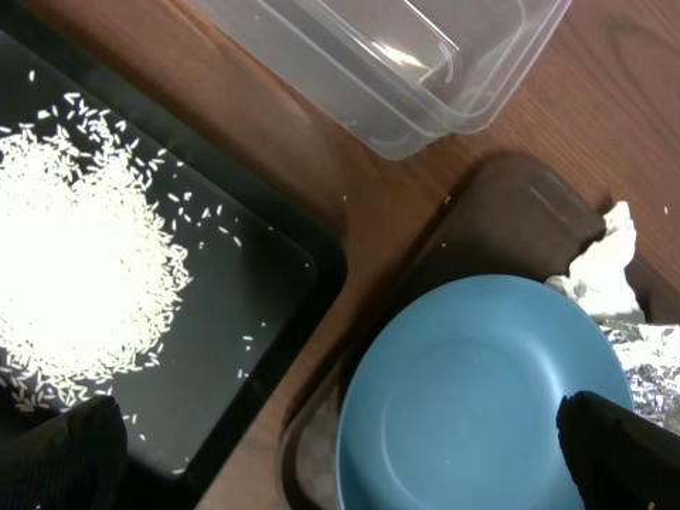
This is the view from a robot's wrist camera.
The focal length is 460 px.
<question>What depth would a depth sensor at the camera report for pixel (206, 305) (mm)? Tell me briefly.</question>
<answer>The camera sees pixel (206, 305) at a depth of 279 mm.</answer>
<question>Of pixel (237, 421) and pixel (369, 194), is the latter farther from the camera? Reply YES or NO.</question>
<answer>YES</answer>
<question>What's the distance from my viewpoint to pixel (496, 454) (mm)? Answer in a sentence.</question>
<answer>From the viewpoint of this photo, pixel (496, 454) is 315 mm away.</answer>
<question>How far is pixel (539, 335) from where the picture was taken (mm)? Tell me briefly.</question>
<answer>The image puts pixel (539, 335) at a depth of 321 mm.</answer>
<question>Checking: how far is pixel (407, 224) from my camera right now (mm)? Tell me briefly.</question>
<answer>Judging by eye, pixel (407, 224) is 323 mm from the camera.</answer>
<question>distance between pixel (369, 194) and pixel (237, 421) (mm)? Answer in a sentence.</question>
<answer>In the real scene, pixel (369, 194) and pixel (237, 421) are separated by 168 mm, point to point.</answer>
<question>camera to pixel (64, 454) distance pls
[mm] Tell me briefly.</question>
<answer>The camera depth at pixel (64, 454) is 75 mm.</answer>
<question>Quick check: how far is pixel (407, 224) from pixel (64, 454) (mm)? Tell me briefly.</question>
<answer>The Euclidean distance from pixel (407, 224) to pixel (64, 454) measures 270 mm.</answer>
